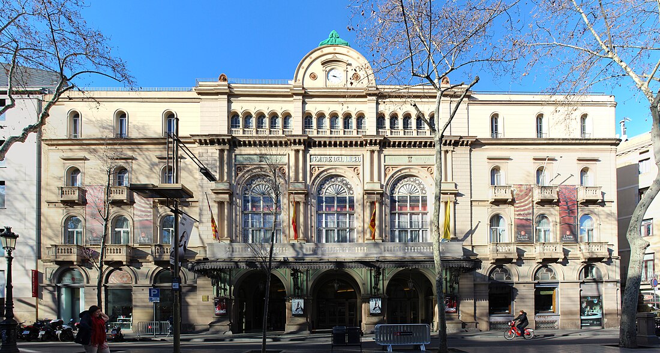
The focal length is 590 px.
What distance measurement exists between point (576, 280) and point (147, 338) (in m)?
28.8

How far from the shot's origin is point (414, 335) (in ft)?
78.0

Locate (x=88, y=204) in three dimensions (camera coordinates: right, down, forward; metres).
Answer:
(-16.65, 1.94, 40.41)

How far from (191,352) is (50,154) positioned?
2278cm

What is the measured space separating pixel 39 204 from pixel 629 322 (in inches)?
1448

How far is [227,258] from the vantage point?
123ft

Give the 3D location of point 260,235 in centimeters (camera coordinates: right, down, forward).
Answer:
(-478, 406, 4047)

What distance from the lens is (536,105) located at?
4272cm

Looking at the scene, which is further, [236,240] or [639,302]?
[236,240]

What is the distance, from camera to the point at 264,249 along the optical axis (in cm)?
3822

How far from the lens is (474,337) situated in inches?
1391

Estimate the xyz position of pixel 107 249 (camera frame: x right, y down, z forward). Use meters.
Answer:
(-14.91, 4.86, 39.22)

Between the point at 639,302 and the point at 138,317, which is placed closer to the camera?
the point at 639,302

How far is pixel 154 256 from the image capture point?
3928 cm

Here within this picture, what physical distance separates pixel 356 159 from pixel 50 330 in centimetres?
2207

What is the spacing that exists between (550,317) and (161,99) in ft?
103

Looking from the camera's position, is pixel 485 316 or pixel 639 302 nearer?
pixel 639 302

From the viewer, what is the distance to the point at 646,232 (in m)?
49.7

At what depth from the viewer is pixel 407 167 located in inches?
1635

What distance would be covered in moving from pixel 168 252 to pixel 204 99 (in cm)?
1080

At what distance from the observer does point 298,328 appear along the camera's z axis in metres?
38.3
